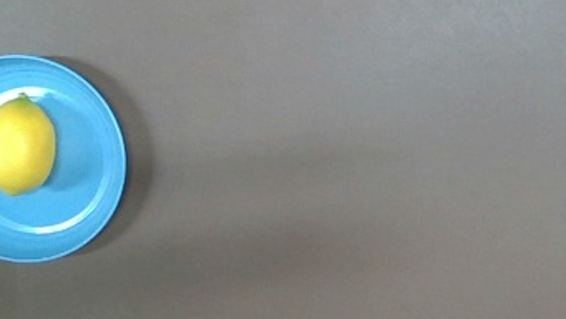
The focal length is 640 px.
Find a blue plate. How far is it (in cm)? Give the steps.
Location: (39, 225)
Endpoints: (21, 55), (21, 261)
Size in pixels = 261 - 55 = 206 px
Actual size ≈ 19.9 cm
Distance from the camera = focal length × actual size / size in pixels = 640 × 19.9 / 206 = 61.8 cm
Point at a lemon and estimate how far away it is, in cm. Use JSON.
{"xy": [15, 142], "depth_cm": 56.2}
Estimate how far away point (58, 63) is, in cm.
60.4
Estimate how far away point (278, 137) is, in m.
0.625
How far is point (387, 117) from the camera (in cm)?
62.2
